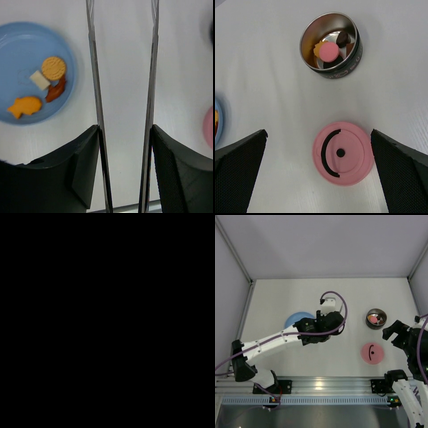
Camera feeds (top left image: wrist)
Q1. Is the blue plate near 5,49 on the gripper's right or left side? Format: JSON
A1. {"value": "left"}

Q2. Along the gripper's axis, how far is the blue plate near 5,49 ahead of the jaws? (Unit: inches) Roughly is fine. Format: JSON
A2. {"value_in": 9}

